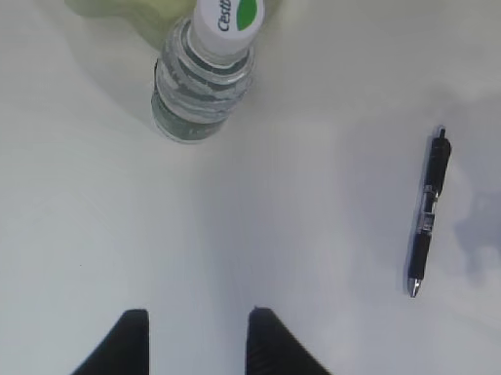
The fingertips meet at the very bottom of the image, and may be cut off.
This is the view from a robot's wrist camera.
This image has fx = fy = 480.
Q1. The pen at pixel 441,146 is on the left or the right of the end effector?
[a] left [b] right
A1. [b] right

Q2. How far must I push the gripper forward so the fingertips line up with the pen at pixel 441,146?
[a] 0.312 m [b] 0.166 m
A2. [a] 0.312 m

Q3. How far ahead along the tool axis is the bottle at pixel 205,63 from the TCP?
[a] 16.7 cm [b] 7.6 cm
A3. [a] 16.7 cm

